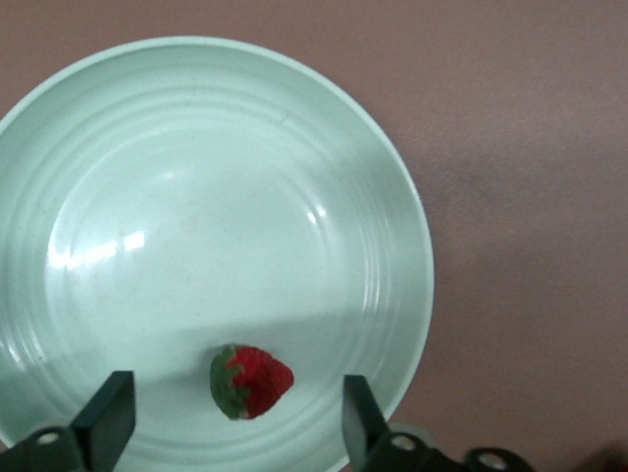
Operator: Please work out how wide the small red strawberry at column 248, row 380 is.
A. 0.021 m B. 0.031 m
Robot: B.
